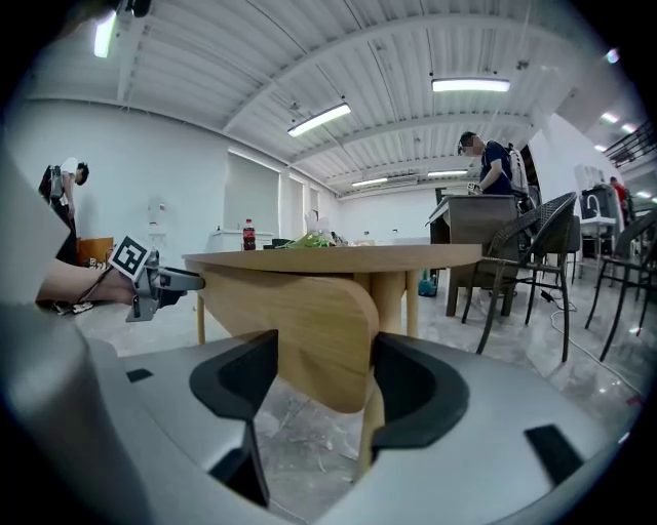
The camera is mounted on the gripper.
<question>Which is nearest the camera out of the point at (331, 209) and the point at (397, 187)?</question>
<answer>The point at (397, 187).</answer>
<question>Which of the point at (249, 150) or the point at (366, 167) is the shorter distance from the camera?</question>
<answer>The point at (249, 150).</answer>
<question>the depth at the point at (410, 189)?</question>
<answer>461 centimetres.</answer>
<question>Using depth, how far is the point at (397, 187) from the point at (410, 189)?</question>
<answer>42 centimetres.</answer>
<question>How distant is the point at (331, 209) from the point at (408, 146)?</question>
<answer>338 centimetres.</answer>
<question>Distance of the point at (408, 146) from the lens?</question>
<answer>308 centimetres.</answer>
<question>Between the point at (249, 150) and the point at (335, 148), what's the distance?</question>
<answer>190 centimetres.</answer>
